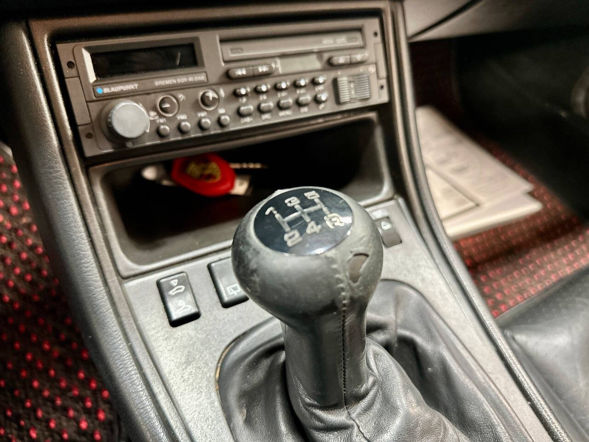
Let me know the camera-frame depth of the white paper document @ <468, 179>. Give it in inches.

22.8 inches

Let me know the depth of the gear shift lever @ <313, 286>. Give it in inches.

8.9 inches

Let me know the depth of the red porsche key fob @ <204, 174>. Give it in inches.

16.2 inches

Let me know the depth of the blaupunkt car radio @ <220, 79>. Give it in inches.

13.0 inches

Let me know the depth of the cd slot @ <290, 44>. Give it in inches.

13.7 inches

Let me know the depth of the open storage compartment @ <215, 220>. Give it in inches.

14.9 inches

